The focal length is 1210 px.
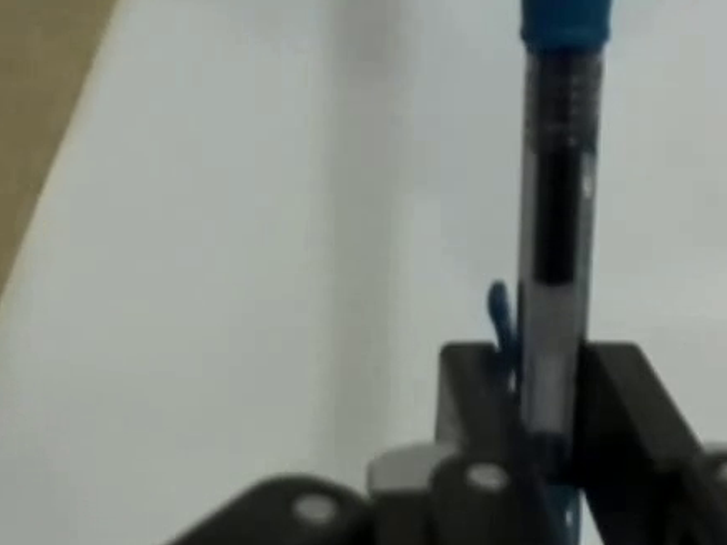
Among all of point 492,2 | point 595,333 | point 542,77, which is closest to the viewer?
point 542,77

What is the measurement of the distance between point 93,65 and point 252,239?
39 millimetres

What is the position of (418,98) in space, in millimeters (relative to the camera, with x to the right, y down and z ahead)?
(9, -29, 201)

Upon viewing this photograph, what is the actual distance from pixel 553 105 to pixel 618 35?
5.8 cm

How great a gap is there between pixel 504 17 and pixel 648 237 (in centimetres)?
4.9

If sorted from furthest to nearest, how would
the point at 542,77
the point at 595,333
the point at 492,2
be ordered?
the point at 595,333 → the point at 492,2 → the point at 542,77

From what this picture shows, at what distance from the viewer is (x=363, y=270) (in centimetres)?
21.0

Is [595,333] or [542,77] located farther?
[595,333]

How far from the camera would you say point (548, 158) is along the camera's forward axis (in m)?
0.155

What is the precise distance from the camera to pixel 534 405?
0.530 ft

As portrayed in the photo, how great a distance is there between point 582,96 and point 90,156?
82mm

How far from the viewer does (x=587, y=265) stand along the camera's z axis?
160mm

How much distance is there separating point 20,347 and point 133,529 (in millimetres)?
41

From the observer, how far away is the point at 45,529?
21.4 centimetres

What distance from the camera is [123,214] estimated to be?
19.8 cm

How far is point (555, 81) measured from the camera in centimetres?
15.2

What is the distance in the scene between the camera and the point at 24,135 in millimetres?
189

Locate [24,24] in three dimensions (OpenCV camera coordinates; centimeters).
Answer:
(-5.2, -3.8, 18.3)

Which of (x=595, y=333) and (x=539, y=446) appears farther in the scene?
(x=595, y=333)

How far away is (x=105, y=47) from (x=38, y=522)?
85 mm

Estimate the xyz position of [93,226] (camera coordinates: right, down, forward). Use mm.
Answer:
(-44, -8, 197)

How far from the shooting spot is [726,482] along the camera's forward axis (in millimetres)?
127

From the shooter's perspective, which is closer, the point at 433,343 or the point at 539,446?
the point at 539,446
